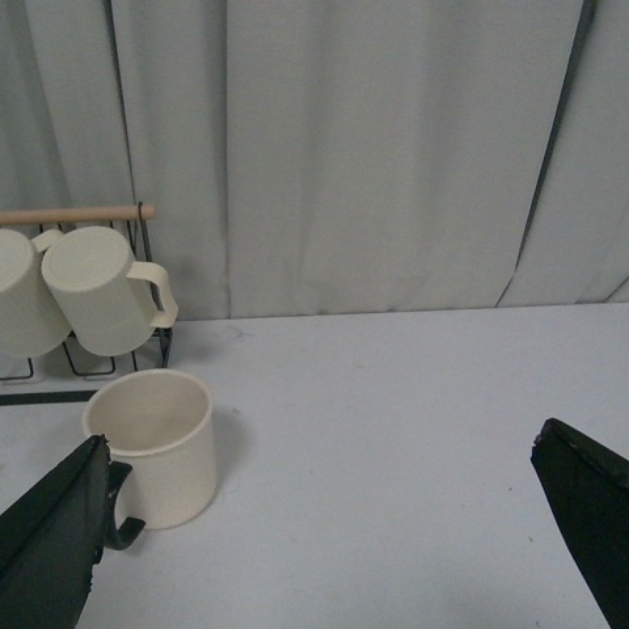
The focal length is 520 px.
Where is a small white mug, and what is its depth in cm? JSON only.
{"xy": [93, 275], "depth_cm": 42.2}
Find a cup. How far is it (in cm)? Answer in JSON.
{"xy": [151, 413], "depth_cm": 43.6}
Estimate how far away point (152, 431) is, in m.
0.447
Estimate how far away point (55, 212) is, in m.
0.486
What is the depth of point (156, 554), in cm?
37.3
